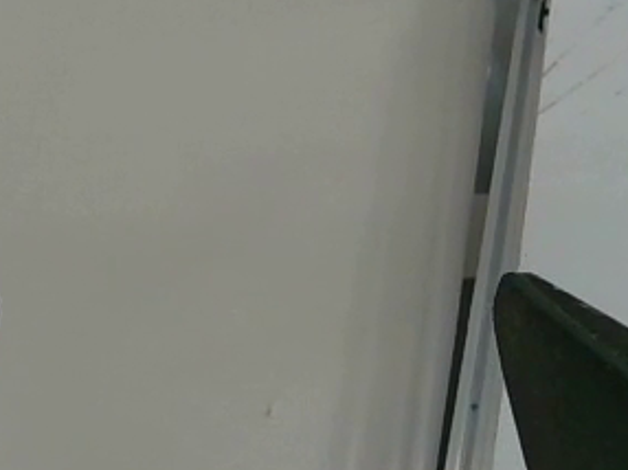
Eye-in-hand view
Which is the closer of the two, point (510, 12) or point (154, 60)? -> point (154, 60)
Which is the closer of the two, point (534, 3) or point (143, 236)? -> point (143, 236)
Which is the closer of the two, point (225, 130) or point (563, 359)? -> point (563, 359)
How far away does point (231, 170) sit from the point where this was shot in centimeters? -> 45.5
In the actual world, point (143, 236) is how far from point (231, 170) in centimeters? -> 7.6
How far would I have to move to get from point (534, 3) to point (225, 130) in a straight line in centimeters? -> 41.0
